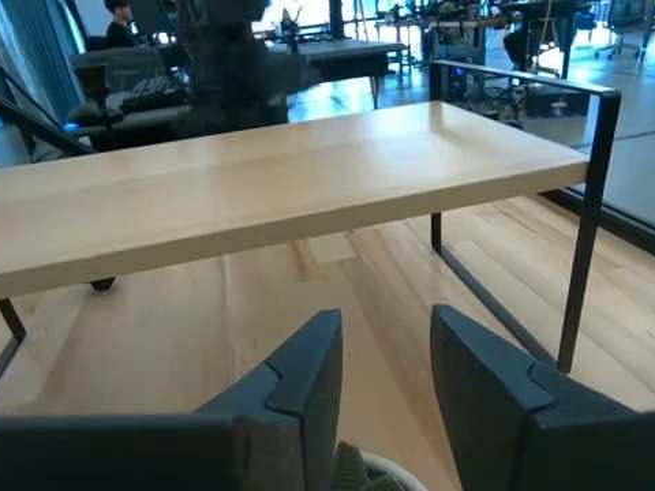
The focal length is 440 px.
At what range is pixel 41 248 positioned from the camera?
0.650 ft

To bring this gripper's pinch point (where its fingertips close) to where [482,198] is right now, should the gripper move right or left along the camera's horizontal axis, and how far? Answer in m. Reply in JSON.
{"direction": "right", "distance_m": 0.060}

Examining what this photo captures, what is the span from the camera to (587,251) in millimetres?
238

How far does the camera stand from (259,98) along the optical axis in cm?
47.5

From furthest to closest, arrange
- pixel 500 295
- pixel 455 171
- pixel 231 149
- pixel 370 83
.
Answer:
1. pixel 370 83
2. pixel 500 295
3. pixel 231 149
4. pixel 455 171

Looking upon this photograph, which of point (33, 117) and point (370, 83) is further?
point (370, 83)

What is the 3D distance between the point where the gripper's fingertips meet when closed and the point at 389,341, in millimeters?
237

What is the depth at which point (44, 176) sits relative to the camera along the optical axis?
0.304 meters

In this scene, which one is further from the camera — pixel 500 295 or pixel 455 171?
pixel 500 295

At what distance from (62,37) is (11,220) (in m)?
3.763

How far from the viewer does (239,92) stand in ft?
1.519

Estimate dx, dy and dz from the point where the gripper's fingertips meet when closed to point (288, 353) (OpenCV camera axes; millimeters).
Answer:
(-23, 0, -32)

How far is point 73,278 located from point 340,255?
302mm

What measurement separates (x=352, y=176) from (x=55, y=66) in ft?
12.852

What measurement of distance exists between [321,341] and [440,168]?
0.573ft

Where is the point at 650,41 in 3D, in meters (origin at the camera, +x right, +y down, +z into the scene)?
(3.090, -1.954, 4.022)

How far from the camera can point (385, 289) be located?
0.399 metres

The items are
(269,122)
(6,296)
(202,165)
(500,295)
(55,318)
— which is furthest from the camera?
(269,122)

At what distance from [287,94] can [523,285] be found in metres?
0.317

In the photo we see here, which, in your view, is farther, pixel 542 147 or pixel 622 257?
pixel 622 257

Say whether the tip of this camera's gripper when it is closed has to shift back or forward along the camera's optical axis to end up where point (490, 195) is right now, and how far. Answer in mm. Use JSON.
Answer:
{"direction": "forward", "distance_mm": 105}

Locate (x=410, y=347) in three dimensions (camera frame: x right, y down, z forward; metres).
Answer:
(0.063, 0.076, 0.329)

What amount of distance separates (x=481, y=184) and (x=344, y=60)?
88.8cm

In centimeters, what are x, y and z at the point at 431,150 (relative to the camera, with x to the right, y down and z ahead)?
(6.3, -5.7, 26.4)

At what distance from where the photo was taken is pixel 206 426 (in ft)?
0.114

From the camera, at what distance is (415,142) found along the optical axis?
0.283m

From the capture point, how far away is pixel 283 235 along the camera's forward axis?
198mm
